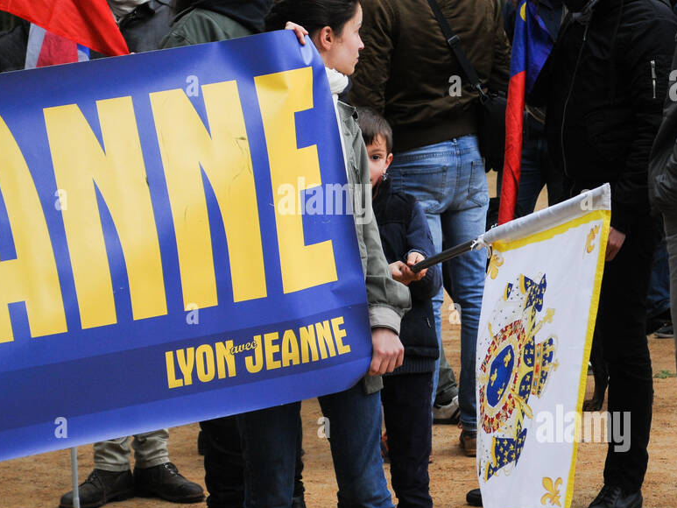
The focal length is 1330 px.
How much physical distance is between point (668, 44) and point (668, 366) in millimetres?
3620

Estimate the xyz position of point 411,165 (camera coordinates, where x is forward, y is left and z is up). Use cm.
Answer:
(621, -34, 41)

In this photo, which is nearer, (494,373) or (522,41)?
(494,373)

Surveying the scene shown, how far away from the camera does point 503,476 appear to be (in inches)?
166

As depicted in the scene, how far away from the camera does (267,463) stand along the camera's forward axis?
3.92m

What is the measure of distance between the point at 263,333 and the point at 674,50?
6.82ft

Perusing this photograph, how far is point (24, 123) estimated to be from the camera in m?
3.93

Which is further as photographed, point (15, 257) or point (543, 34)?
point (543, 34)

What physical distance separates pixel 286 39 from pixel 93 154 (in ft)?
2.21

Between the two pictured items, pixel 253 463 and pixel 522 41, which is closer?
pixel 253 463

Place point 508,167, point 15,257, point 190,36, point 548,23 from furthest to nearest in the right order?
point 548,23, point 508,167, point 190,36, point 15,257

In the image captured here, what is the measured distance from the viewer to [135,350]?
393 cm

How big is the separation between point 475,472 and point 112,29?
8.88ft

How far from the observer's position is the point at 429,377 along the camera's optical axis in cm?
459

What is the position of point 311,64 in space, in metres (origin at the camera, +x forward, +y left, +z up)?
(4.02, 0.08, 0.57)

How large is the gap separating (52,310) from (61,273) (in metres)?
0.11

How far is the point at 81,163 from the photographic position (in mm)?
3953

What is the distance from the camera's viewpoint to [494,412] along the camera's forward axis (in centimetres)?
427

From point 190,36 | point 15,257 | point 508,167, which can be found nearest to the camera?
point 15,257

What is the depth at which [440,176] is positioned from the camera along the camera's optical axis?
6209 mm

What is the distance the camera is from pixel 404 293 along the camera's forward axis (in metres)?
4.11

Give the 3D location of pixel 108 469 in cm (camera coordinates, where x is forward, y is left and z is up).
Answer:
(603, 104, -97)

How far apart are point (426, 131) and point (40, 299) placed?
8.96 ft
